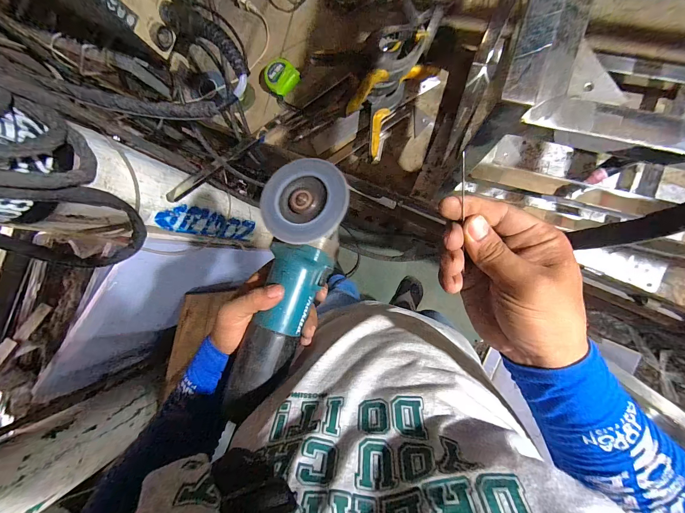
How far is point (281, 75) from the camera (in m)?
0.62
